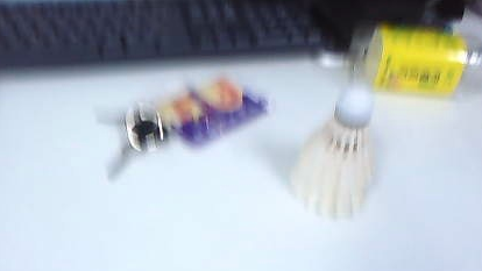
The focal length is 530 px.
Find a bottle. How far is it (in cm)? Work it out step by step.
Position in the image: (431, 61)
Opposite edges: (458, 92), (462, 36)
Size in pixels = √((462 - 458)² + (92 - 36)²) = 56 px
Real size ≈ 5.6 cm
Depth = focal length × real size / size in pixels = 530 × 5.6 / 56 = 53.0 cm
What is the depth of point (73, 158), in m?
0.45
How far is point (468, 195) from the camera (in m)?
0.46
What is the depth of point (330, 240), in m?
0.41
